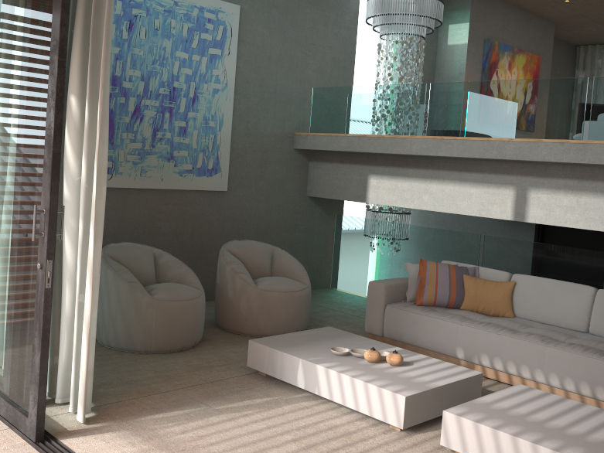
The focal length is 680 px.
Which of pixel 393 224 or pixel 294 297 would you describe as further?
pixel 393 224

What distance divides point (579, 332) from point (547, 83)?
224 cm

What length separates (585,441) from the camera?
3705 mm

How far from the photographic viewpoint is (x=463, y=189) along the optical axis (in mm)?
6976

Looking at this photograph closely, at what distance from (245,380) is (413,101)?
371 cm

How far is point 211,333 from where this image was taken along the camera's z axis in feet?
20.5

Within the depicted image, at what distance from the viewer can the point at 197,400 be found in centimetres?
453

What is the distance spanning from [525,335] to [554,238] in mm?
3219

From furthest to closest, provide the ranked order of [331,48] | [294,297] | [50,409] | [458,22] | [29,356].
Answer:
[458,22], [331,48], [294,297], [50,409], [29,356]

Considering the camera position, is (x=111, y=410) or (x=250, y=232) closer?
(x=111, y=410)

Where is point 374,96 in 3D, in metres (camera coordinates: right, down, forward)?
(0.82, -1.47, 7.65)

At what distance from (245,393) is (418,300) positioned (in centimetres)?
209

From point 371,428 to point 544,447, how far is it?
1.09 metres

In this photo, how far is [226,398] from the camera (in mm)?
4607

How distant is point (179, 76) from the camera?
6942 mm

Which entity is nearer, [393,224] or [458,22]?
[393,224]

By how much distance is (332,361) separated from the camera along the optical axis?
4789mm

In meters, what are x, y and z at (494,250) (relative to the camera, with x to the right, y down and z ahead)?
(2.03, 0.25, 7.31)

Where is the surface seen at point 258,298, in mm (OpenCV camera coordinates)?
(-391, 641, 6182)

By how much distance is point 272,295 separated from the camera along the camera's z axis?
6.20 m

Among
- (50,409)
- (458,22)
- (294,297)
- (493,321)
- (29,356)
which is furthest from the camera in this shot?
(458,22)

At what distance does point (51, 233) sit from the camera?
358 centimetres

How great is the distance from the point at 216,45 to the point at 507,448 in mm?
5104
